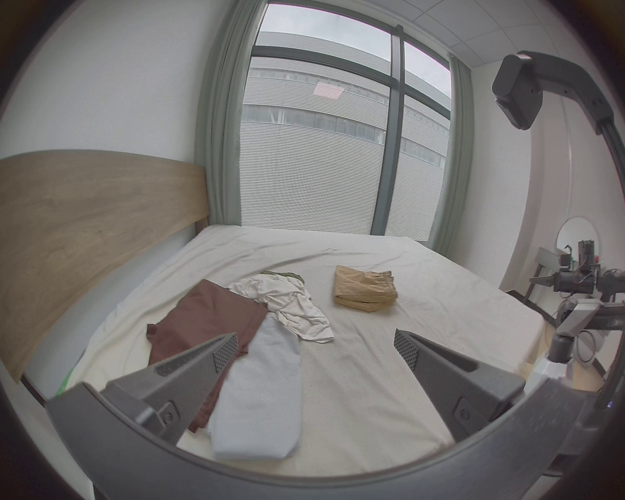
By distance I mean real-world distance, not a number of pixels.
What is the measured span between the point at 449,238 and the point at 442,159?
0.93m

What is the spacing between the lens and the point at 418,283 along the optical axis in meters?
0.74

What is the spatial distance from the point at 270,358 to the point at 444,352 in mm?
367

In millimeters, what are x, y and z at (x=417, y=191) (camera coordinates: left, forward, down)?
(-1142, 1576, -633)

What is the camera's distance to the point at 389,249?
1.20 metres

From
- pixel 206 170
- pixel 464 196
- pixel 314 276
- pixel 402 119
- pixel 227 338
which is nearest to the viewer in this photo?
pixel 227 338

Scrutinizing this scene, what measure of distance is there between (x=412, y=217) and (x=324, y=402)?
74.99 inches

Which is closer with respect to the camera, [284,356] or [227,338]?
[227,338]

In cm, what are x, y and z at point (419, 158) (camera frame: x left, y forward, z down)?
(-112.4, 144.6, -96.0)

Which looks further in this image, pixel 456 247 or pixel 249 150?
pixel 456 247

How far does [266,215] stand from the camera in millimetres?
1453

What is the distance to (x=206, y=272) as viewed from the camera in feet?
2.01

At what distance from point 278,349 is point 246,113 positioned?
5.432ft

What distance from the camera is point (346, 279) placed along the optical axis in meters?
0.64

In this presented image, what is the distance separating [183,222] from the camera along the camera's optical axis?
2.736 feet

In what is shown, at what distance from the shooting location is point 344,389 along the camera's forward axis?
0.29m

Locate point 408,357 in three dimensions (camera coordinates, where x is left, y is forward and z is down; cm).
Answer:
(-5.0, 7.1, 5.5)

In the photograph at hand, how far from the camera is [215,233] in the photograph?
1056mm

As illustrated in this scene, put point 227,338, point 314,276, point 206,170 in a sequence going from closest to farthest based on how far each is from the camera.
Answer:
point 227,338, point 314,276, point 206,170

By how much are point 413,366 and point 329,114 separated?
174.4cm

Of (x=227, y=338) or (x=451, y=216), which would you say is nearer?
(x=227, y=338)

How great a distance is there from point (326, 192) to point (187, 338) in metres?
1.49

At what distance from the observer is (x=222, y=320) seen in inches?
13.96
